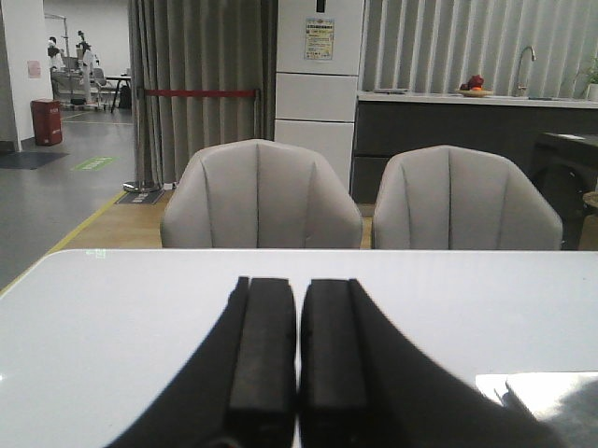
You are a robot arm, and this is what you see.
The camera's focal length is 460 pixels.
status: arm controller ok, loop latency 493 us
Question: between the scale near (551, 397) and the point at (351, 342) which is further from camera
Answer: The scale near (551, 397) lies farther out.

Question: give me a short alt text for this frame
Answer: Dark gripper fingers over an empty stretch of white table, with two padded chairs and a kitchen counter behind.

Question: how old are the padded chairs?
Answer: Can't tell the chairs' age from a photo.

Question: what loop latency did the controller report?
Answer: 493 us

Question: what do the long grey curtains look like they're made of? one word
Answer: Fabric

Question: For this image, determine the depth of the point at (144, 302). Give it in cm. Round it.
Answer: Around 70 centimetres.

